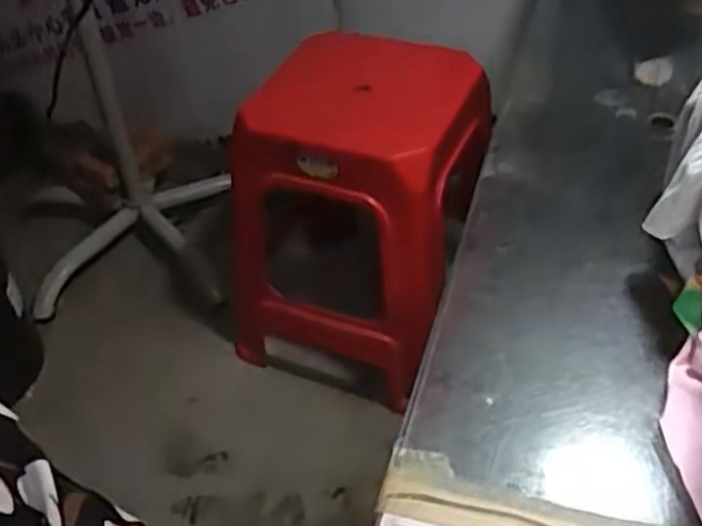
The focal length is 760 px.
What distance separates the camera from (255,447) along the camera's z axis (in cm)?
126.7

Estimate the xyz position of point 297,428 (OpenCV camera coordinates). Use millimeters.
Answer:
(-91, 284, 1281)

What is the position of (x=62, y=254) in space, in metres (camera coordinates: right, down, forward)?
(-0.643, -0.017, 1.690)

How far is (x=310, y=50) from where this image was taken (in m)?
1.243

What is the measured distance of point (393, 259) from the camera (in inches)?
45.91

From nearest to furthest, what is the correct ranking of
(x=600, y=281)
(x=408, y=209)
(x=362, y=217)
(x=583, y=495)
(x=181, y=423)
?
(x=583, y=495) < (x=600, y=281) < (x=408, y=209) < (x=181, y=423) < (x=362, y=217)

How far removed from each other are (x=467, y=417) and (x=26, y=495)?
0.203 metres

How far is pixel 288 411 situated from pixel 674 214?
1.010 metres

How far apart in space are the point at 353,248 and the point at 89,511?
1.367 metres

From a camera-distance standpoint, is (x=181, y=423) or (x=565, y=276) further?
(x=181, y=423)

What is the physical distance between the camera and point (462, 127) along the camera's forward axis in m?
1.072

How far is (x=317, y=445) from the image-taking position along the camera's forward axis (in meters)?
1.242

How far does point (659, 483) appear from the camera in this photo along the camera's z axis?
326 millimetres

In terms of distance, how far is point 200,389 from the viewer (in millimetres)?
1365

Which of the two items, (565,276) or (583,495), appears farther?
(565,276)

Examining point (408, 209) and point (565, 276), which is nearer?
point (565, 276)

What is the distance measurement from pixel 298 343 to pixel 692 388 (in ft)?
3.435

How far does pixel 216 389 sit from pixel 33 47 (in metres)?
1.270

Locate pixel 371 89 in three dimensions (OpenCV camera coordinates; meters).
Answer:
(0.032, -0.271, 1.202)

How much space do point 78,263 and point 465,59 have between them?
977 mm

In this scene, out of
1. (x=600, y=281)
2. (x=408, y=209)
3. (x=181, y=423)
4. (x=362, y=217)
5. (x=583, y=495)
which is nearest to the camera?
(x=583, y=495)

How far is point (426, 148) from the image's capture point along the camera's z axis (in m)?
1.018

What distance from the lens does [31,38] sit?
2084 mm
